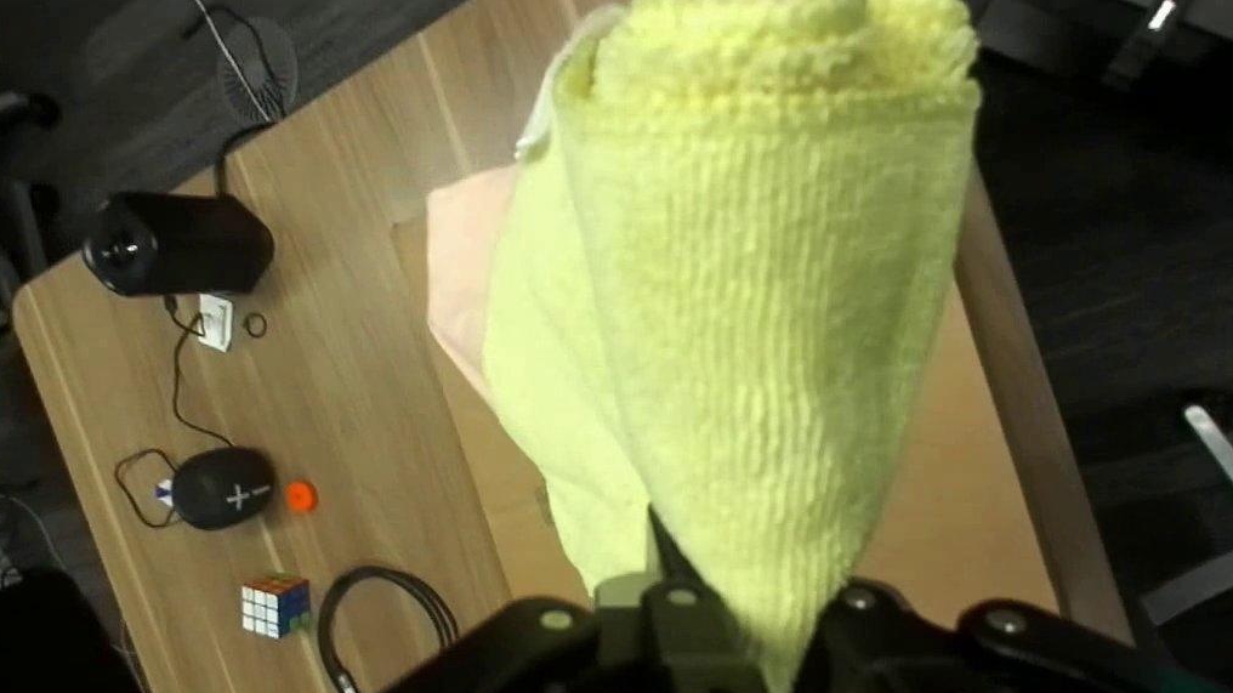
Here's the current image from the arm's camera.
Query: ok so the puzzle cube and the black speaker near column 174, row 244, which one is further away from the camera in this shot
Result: That would be the puzzle cube.
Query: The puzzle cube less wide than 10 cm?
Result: Yep.
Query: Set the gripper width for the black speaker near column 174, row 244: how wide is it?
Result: 10.8 cm, roughly.
